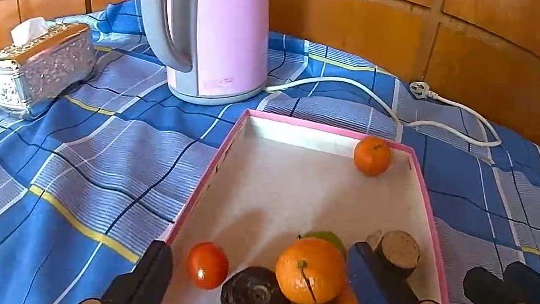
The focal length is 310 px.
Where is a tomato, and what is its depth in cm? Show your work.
Location: (207, 264)
Edges: (197, 244), (218, 287)
Apparent size = sqrt((218 - 197)^2 + (287 - 244)^2) = 48 px
True size: about 2.9 cm
Distance from the camera = focal length * true size / apparent size = 310 * 2.9 / 48 = 18.7 cm
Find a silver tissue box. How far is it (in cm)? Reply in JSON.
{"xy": [40, 68], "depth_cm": 33.1}
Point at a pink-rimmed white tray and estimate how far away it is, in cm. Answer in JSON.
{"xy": [301, 135], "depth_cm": 31.5}
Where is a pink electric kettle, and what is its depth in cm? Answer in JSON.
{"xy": [211, 5], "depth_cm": 30.3}
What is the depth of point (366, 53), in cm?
49.0
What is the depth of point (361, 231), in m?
0.237
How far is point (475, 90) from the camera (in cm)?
44.7
